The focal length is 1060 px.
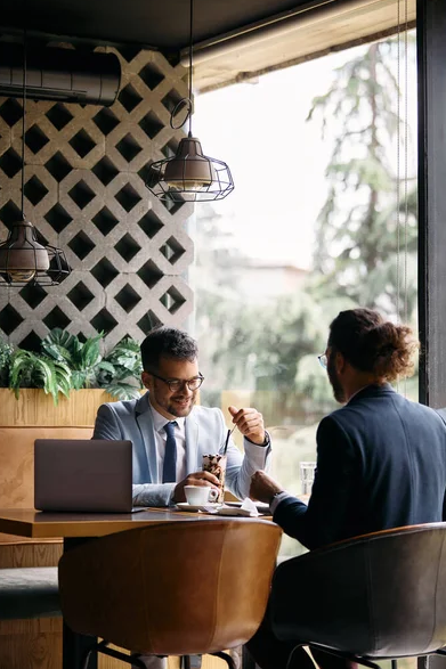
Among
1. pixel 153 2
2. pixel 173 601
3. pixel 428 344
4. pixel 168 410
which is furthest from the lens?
pixel 153 2

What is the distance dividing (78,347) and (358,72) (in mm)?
1703

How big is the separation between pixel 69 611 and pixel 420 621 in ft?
2.59

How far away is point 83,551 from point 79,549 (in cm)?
2

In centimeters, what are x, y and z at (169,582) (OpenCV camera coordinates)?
(-11, 53, 225)

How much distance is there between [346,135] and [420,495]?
238 cm

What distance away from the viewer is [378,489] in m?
2.34

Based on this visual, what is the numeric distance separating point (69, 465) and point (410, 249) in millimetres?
1912

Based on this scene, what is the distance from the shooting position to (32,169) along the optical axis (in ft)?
16.0

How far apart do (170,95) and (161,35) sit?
11.8 inches

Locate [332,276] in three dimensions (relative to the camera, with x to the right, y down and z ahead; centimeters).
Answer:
(46, -25, 448)

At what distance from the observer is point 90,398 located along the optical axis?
461cm

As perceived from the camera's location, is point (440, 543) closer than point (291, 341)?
Yes

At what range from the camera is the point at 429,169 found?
155 inches

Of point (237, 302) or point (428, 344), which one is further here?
point (237, 302)

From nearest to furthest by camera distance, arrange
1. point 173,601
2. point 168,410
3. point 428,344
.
point 173,601, point 168,410, point 428,344

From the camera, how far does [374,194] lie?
431 cm

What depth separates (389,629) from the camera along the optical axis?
7.46ft

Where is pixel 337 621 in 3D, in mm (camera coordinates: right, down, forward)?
(246, 620, 2290)

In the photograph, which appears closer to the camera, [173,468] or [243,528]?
[243,528]

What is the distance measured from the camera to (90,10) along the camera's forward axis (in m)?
4.75

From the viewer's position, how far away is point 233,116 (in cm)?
503

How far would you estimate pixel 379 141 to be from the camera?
4277mm
